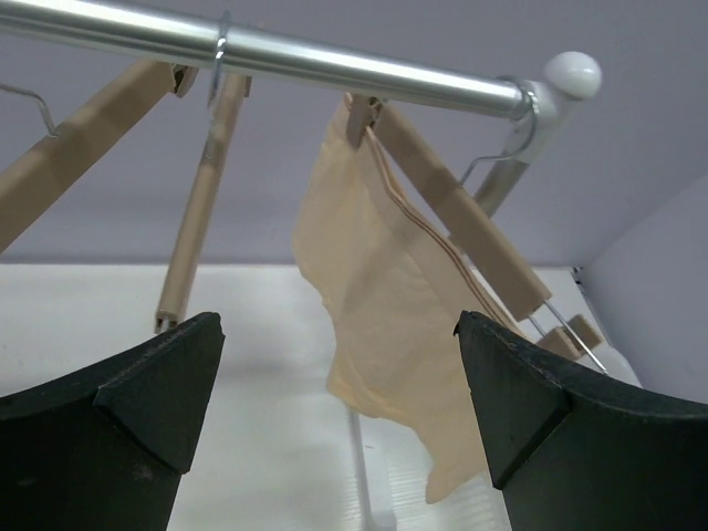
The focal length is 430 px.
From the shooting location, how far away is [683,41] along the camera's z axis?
0.482 m

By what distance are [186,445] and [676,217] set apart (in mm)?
880

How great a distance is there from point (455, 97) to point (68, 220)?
49.9cm

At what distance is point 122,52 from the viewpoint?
6.76 inches

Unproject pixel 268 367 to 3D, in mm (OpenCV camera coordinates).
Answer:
(-119, 129, 579)

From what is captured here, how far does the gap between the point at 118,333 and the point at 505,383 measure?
1.810ft

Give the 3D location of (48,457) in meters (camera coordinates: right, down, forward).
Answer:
(-0.048, 0.029, 0.067)

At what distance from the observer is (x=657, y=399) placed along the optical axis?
7.2 cm

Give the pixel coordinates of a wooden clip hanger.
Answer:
[465,227]

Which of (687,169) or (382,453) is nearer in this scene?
(382,453)

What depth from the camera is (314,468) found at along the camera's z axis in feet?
1.721

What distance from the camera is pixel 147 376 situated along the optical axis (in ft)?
0.320

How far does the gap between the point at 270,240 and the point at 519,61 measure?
390mm

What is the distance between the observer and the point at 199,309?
59.4 cm

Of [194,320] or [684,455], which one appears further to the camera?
[194,320]

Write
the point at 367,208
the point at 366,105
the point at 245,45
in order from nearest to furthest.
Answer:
the point at 245,45 < the point at 366,105 < the point at 367,208

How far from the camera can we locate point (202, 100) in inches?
16.86

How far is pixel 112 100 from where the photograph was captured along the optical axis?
0.217 metres
